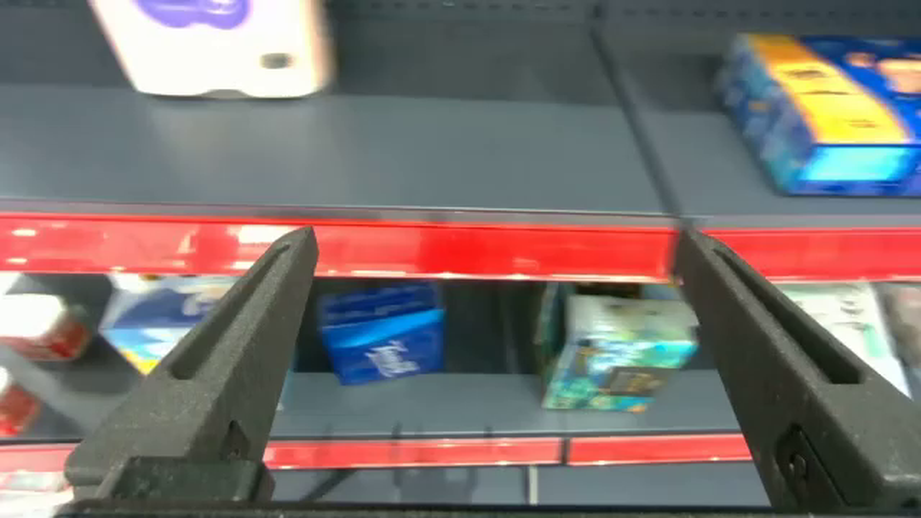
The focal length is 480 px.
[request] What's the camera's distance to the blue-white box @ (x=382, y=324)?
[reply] About 57.8 centimeters.
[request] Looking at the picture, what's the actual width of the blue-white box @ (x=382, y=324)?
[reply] About 14.7 centimeters.
